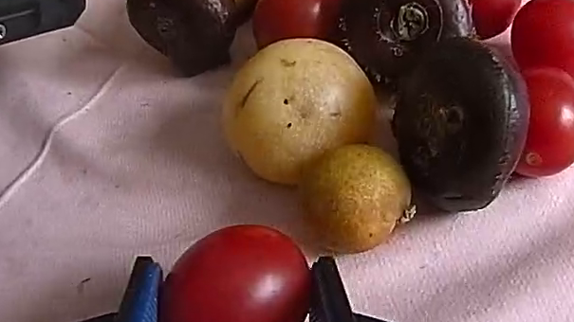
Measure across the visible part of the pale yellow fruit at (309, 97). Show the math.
Physical size ≈ 4.1 cm
Opposite edges: (230, 146), (358, 68)
Size in the image = √((358 - 230)² + (146 - 68)²) = 150 px
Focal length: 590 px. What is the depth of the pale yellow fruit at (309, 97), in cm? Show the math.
Distance = focal length · physical size / size in the image = 590 · 4.1 / 150 = 16.1 cm
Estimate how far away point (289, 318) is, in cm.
11.7
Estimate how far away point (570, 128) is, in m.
0.131
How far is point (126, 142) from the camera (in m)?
0.201
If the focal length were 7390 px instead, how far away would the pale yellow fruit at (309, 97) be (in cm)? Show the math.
Distance = focal length · physical size / size in the image = 7390 · 4.1 / 150 = 202.0 cm
